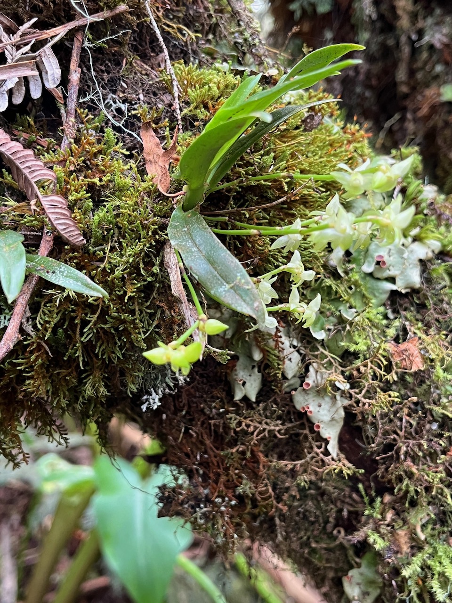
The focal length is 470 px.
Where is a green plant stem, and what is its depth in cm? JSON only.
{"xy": [274, 176], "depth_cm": 15.7}
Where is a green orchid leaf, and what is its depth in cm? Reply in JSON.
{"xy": [282, 90], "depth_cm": 12.5}
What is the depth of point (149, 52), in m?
0.201
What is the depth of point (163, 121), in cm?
17.9
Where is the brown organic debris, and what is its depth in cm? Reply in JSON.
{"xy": [157, 157], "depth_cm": 16.5}
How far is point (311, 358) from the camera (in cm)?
18.2
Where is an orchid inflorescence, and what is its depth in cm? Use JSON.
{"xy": [320, 234], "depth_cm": 12.7}
